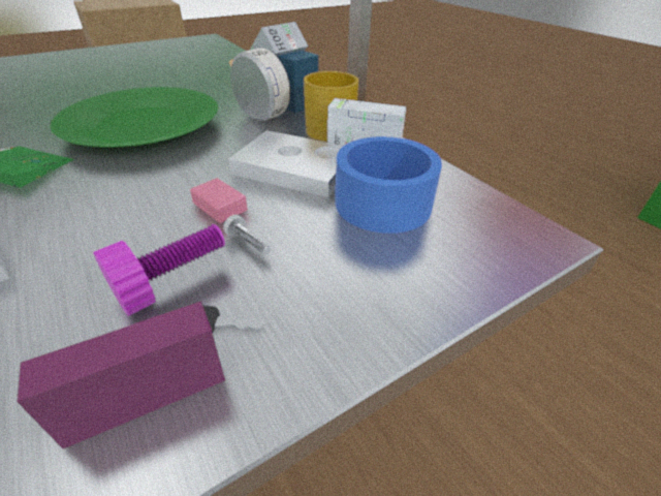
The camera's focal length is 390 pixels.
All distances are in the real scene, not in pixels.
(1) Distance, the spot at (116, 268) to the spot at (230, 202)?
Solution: about 128 millimeters
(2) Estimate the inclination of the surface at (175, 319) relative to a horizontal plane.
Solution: about 0 degrees
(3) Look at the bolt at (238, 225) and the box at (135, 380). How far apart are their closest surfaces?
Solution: about 89 millimeters
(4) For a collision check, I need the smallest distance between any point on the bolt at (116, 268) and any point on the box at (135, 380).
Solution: about 43 millimeters
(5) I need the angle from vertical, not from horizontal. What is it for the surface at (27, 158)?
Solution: about 78 degrees
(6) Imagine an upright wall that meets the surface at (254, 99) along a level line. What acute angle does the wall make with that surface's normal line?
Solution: about 90 degrees
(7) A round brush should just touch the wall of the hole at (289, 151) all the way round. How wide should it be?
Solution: about 27 millimeters
